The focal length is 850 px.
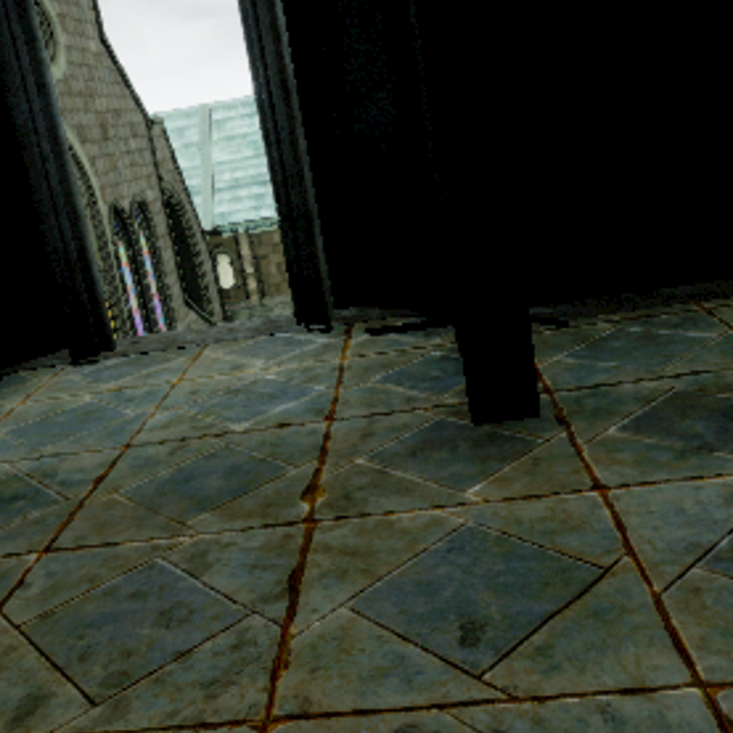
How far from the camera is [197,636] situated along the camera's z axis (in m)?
2.92

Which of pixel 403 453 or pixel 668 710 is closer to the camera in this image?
pixel 668 710

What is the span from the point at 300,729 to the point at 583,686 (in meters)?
0.80

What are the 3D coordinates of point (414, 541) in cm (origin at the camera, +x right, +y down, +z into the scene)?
(17, 68, 334)

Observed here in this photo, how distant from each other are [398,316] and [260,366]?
1.21 m

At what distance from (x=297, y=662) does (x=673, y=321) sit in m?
3.80

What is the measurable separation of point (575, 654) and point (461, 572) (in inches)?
23.2

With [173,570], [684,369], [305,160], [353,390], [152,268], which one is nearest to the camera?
[173,570]

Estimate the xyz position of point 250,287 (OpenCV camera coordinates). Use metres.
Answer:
(-5.94, -3.99, 41.76)

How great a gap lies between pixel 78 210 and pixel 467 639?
5.19 m

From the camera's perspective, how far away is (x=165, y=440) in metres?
4.86

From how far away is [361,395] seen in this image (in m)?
5.10

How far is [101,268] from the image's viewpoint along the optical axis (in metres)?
22.8

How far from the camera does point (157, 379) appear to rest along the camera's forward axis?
6.13 meters

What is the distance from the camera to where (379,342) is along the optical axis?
6.17 m

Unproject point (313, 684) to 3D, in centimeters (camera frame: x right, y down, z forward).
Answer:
(-17, 96, 260)

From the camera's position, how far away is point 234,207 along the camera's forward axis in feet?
135

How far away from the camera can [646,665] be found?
2484mm

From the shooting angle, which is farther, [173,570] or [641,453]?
[641,453]

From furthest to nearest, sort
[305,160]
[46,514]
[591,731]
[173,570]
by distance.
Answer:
1. [305,160]
2. [46,514]
3. [173,570]
4. [591,731]

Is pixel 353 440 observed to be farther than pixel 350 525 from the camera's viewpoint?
Yes

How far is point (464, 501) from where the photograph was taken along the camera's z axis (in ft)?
11.8

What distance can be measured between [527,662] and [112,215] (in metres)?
23.0
